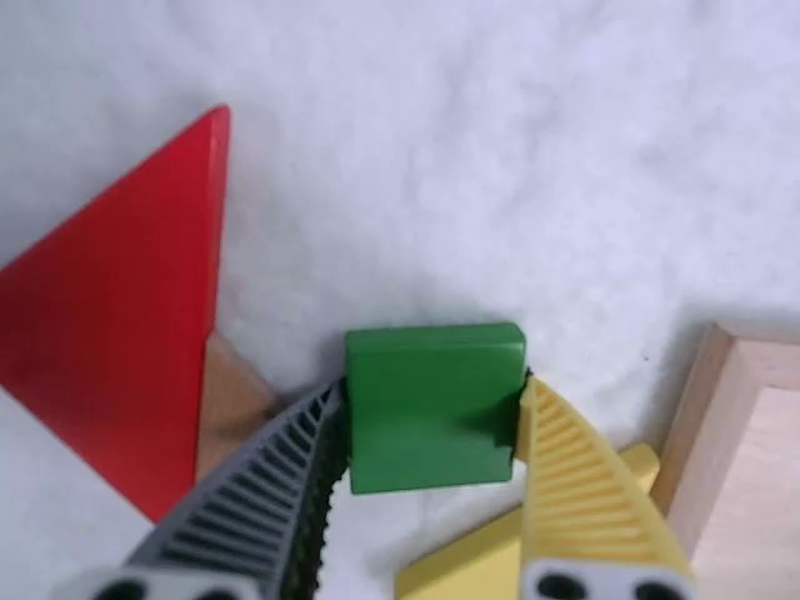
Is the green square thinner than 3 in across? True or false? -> true
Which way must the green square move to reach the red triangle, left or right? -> left
